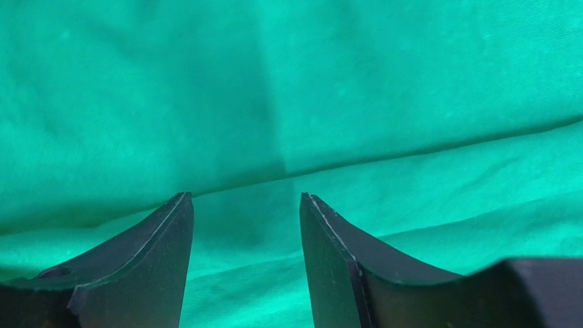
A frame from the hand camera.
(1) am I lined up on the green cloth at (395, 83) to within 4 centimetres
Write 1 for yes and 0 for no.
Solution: 0
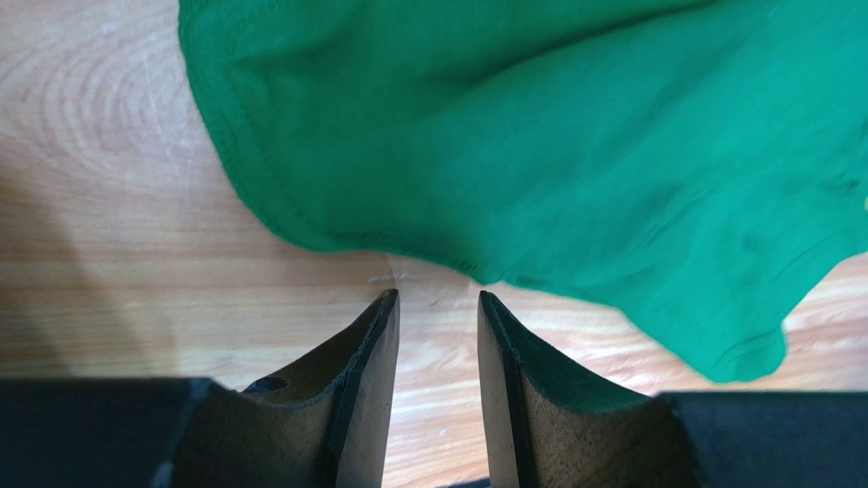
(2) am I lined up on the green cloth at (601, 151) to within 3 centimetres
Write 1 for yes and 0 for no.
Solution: 0
